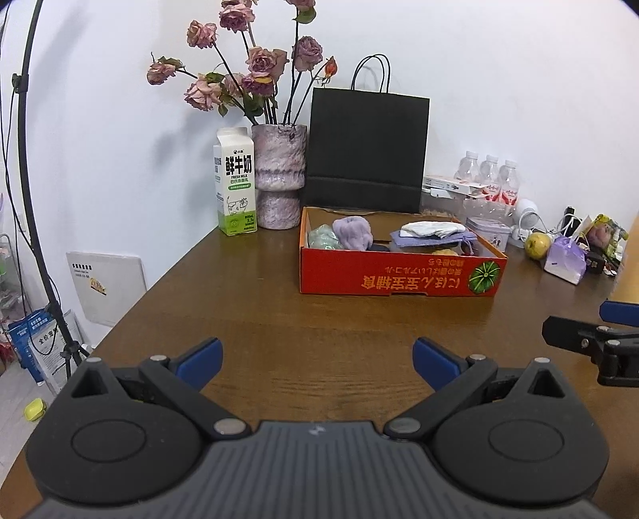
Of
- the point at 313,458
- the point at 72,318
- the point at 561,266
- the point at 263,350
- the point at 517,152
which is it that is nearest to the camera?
the point at 313,458

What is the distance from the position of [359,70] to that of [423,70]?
16.3 cm

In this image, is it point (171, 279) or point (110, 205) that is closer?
point (171, 279)

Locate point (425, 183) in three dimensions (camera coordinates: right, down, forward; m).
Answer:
(0.247, -0.191, 0.636)

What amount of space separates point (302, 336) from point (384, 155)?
437 mm

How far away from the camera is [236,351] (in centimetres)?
30.9

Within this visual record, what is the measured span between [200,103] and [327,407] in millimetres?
529

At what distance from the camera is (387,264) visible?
1.325 feet

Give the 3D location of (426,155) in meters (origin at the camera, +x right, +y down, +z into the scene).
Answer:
(0.276, -0.283, 0.688)

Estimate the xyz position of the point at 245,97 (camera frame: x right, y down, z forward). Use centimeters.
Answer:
(-15.6, -36.0, 55.0)

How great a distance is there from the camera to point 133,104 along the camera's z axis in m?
0.663

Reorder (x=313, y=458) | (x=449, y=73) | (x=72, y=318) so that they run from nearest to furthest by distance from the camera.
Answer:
(x=313, y=458)
(x=449, y=73)
(x=72, y=318)

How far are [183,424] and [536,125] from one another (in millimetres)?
951

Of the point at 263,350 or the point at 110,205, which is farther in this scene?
the point at 110,205

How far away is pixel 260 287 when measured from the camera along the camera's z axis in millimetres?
441

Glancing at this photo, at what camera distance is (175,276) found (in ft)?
1.498

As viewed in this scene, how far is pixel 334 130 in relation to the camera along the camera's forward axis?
1.918 ft

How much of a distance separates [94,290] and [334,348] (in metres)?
1.102

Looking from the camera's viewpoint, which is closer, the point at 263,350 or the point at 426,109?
the point at 263,350

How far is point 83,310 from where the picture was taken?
39.47 inches

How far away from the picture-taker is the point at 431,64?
1.908ft

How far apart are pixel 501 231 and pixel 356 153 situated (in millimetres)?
391

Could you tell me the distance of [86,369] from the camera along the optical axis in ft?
0.234
